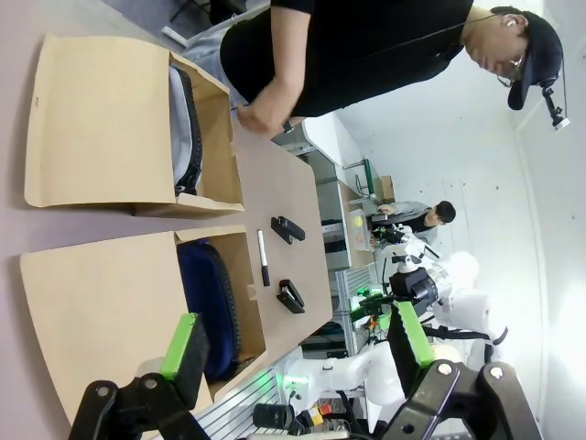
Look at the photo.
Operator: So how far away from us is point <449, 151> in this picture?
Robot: Approximately 292.6cm.
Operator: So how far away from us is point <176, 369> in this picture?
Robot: Approximately 9.6cm.
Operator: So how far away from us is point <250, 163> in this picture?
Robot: Approximately 81.1cm.
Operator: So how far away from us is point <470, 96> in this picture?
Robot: Approximately 253.3cm.
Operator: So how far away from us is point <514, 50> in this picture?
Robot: Approximately 54.5cm.
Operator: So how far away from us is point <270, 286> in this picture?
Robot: Approximately 80.5cm.
